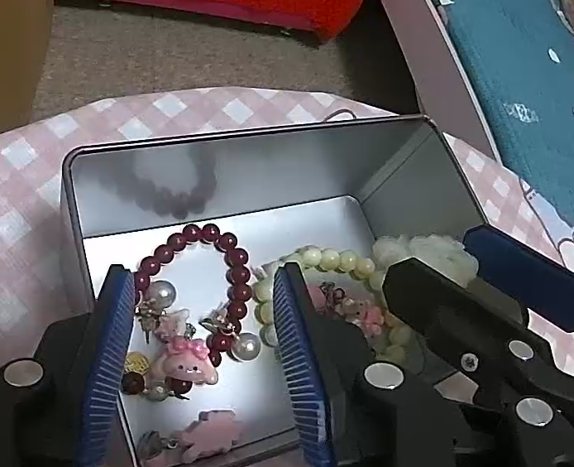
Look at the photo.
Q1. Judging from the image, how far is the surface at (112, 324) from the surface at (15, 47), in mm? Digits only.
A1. 833

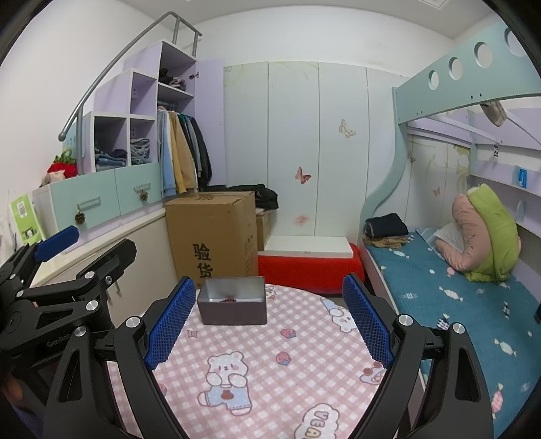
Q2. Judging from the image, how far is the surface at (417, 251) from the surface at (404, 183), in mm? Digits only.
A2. 582

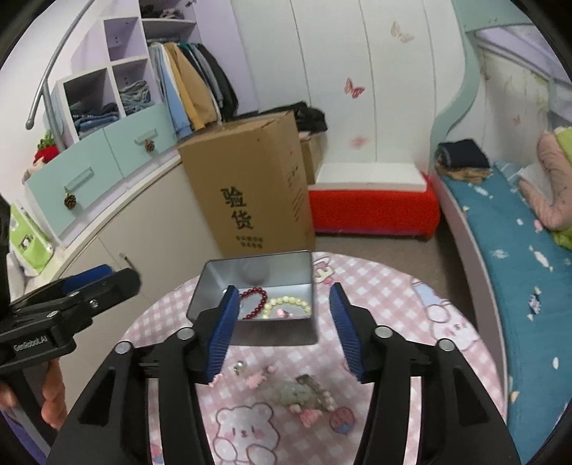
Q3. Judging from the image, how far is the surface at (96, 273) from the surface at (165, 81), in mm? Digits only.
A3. 1064

